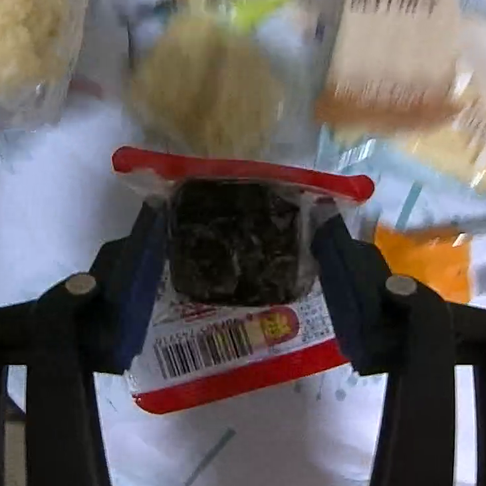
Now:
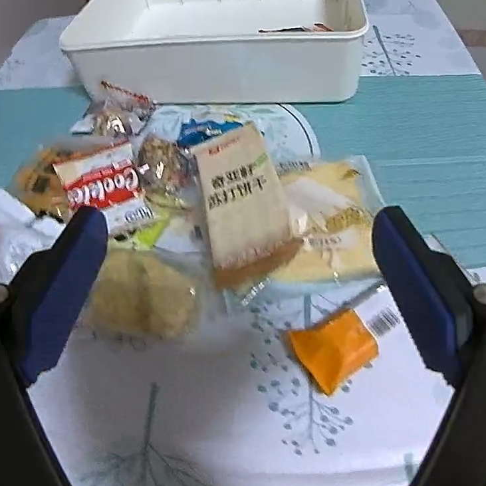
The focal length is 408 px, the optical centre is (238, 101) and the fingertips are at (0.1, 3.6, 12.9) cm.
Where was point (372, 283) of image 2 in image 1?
out of view
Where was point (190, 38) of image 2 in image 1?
out of view
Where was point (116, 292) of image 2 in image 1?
[175, 67]
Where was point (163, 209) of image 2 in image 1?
out of view
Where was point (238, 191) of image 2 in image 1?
[397, 2]
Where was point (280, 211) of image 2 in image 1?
[447, 51]
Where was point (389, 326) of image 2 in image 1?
out of view
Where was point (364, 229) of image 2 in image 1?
out of view
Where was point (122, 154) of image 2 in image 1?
out of view
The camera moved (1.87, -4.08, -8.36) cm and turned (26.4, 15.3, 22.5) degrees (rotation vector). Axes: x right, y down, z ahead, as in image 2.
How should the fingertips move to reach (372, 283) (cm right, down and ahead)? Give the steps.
Same point in image 1: out of view, so can't triangulate
Estimated depth: about 25.8 cm
Right of the camera: about 9.5 cm
Down from the camera: about 13.0 cm
Offset = (right, down, depth) - fingertips = (9.5, 13.0, 25.8) - (0.1, 3.6, 12.9) = (9.4, 9.4, 12.9) cm
Between the fingers? no
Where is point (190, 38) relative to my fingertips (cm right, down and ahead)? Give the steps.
Same point in image 1: out of view, so can't triangulate
Estimated depth: about 36.6 cm
Right of the camera = (x - centre x) * depth / focal length = (190 - 238) * 36.6 / 408 = -4.3 cm
Down from the camera = (y - centre y) * depth / focal length = (38 - 101) * 36.6 / 408 = -5.7 cm
Offset = (right, down, depth) - fingertips = (-4.3, -5.7, 36.6) - (0.1, 3.6, 12.9) = (-4.4, -9.3, 23.7) cm
Between the fingers? no
